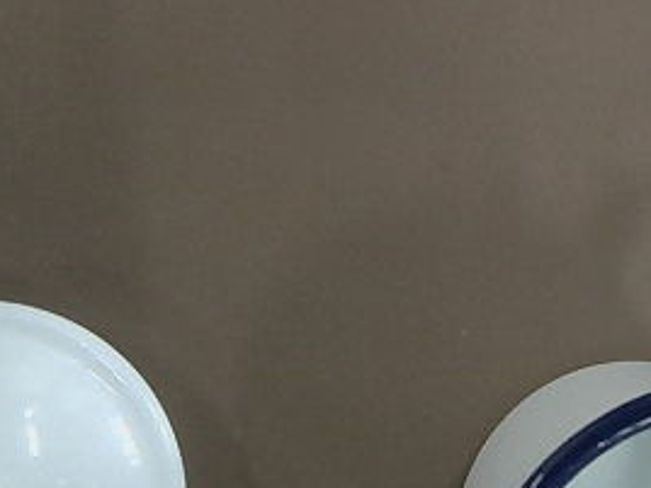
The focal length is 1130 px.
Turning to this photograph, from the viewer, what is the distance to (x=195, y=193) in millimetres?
319

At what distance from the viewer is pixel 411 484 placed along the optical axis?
31.8 cm

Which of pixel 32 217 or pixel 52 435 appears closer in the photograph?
pixel 52 435

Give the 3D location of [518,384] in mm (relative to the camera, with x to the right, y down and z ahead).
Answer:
(54, 40, 316)

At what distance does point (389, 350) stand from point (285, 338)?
29 mm

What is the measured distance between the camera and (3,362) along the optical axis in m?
0.303

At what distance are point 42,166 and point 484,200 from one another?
122 mm

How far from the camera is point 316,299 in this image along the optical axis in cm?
31.8

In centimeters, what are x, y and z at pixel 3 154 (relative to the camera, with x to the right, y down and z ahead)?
(-8.7, -2.5, 32.2)

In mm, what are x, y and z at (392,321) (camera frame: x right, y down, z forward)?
(19, 22, 318)

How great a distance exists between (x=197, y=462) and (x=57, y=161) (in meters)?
0.091

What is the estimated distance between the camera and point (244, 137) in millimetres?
318

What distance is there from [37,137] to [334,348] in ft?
0.327

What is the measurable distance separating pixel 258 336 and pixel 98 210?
0.056 m

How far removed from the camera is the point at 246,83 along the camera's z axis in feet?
1.043

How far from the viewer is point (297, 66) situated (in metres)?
0.317

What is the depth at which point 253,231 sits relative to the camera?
31.9 centimetres

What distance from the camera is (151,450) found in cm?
30.6

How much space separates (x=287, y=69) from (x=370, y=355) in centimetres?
8.3
